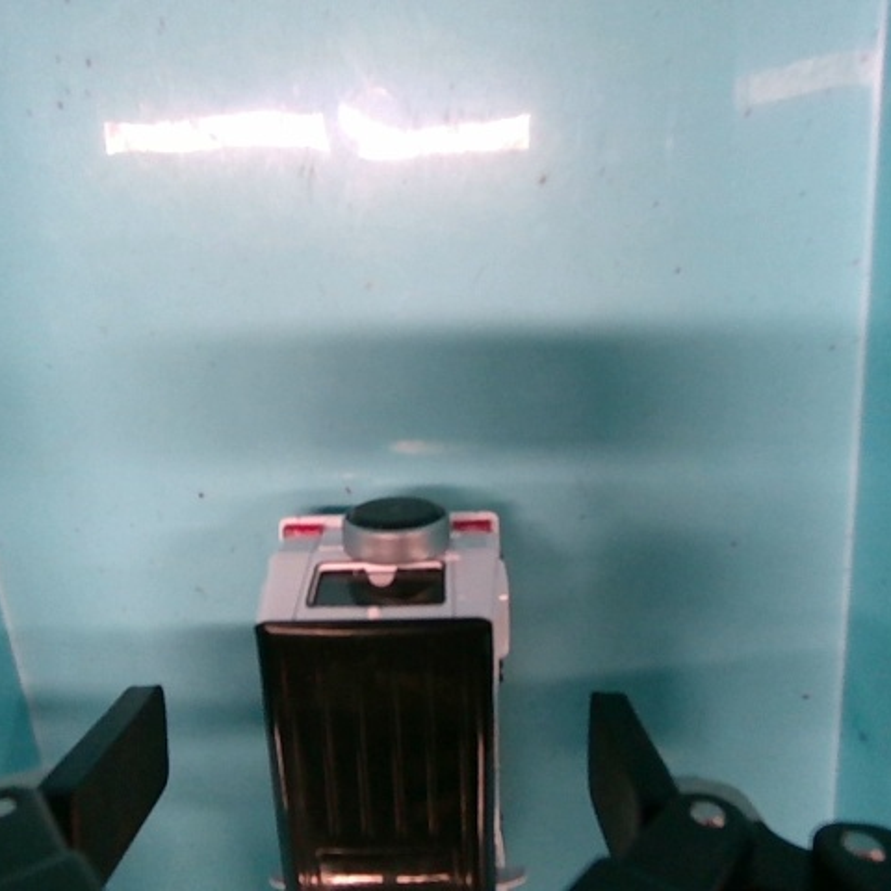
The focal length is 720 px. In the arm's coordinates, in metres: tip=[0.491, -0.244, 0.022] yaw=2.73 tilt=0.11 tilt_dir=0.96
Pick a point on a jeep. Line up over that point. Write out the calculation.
Jeep: at (377, 780)
Where the gripper would land: (384, 709)
Offset right in the image ≈ 0.001 m
Offset up in the image ≈ 0.002 m
Image right, in the arm's axes = (cos(yaw), sin(yaw)) = (cos(2.73), sin(2.73)) = (-0.916, 0.400)
Image up, in the arm's axes = (-sin(yaw), cos(yaw)) = (-0.400, -0.916)
Move = offset right × image right + offset up × image up = 0.001 × (-0.916, 0.400) + 0.002 × (-0.400, -0.916) = (-0.002, -0.001) m
Goal = tip + move = (0.491, -0.244) + (-0.002, -0.001) = (0.489, -0.245) m
Distance to move = √((-0.002)² + (-0.001)²) = 0.002 m
Lined up to begin with (within 0.02 m)? 0.002 < 0.02, so yes
